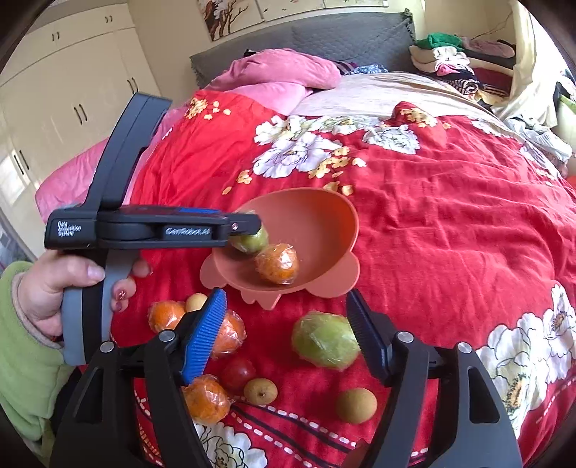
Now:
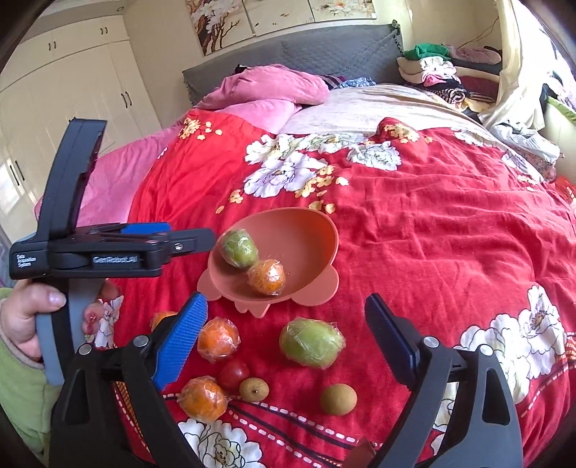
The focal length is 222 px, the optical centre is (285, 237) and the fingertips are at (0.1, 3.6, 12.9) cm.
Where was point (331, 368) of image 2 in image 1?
[349, 369]
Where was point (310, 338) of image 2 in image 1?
[328, 336]
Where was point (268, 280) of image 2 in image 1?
[279, 267]
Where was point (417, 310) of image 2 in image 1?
[444, 305]
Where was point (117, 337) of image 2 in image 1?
[114, 328]
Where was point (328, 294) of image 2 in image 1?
[348, 284]
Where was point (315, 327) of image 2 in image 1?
[334, 323]
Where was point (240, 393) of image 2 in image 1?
[244, 394]
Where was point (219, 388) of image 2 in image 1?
[221, 388]
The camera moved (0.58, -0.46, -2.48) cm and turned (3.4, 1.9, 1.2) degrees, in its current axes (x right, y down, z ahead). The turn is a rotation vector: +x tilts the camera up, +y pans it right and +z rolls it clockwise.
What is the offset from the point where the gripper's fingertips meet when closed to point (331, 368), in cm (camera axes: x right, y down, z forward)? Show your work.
Match in image 1: (349, 369)
Lens distortion: significant, but it mostly cancels in the depth
With the camera's turn undone = (349, 369) rotated by (-3.4, -1.9, -1.2) degrees = (346, 385)
Shift in y = 385 - 368 = 17 px
Pixels from centre = 385 - 237 = 148 px
Depth = (focal length · move down - pixels from centre · move ahead) / shift = (222 · (-0.46) - 148 · (-2.48)) / 17 = (-102.12 - (-367.04)) / 17 = 264.92 / 17 = 15.6 cm
Right of the camera ≈ 3.8 cm
Down from the camera ≈ 10.8 cm
Offset = (right, down, depth) - fingertips = (3.8, 10.8, 15.6) - (0.1, 3.6, 12.9) = (3.7, 7.2, 2.7) cm
Is that point where the fingertips would close? no
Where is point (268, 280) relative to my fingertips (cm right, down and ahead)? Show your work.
Match in image 1: (279, 267)
Lens distortion: small
With the camera's turn undone = (279, 267) rotated by (-3.4, -1.9, -1.2) degrees = (272, 281)
Shift in x = 272 - 268 = 4 px, too small to triangulate
Depth ≈ 21.0 cm
Right of the camera = (x - centre x) · depth / focal length = (268 - 285) · 21.0 / 222 = -1.6 cm
Down from the camera = (y - centre y) · depth / focal length = (280 - 237) · 21.0 / 222 = 4.1 cm
Offset = (right, down, depth) - fingertips = (-1.6, 4.1, 21.0) - (0.1, 3.6, 12.9) = (-1.7, 0.5, 8.1) cm
Is that point where the fingertips would close? no
